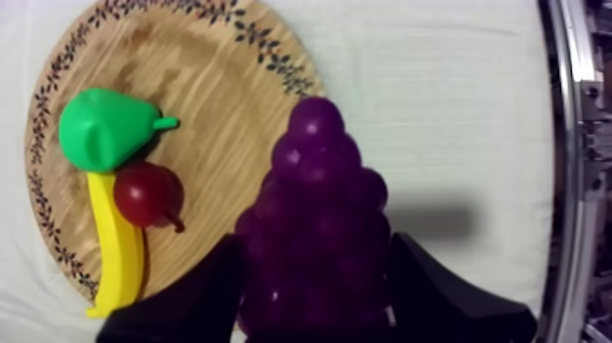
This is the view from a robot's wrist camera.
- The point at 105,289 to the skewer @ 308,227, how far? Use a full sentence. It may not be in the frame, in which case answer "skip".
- skip
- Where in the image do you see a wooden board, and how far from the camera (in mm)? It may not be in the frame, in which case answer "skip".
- 214,110, 270 millimeters
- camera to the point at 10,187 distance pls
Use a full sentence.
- The camera depth at the point at 10,187 is 317 millimeters.
